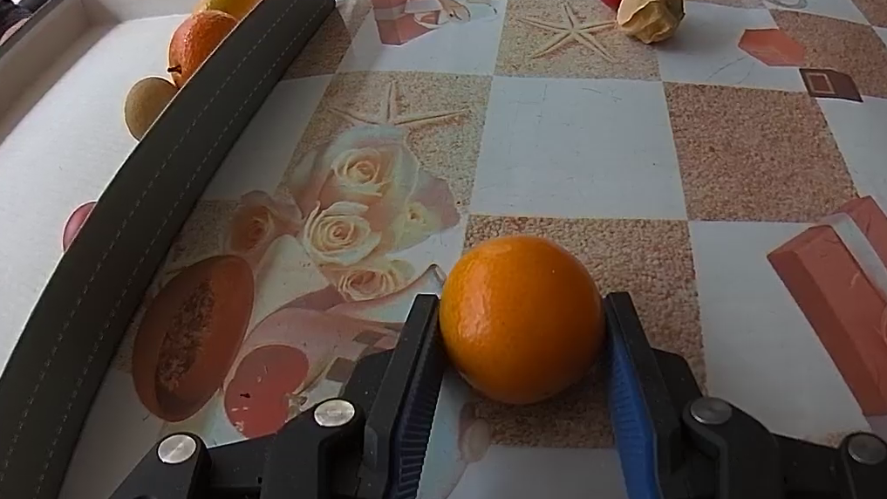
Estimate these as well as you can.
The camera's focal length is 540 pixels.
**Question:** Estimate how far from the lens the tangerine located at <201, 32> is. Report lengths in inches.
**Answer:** 6.4 inches

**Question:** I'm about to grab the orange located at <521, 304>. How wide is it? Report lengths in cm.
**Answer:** 3.2 centimeters

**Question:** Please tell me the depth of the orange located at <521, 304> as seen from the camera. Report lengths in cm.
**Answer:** 9.8 centimeters

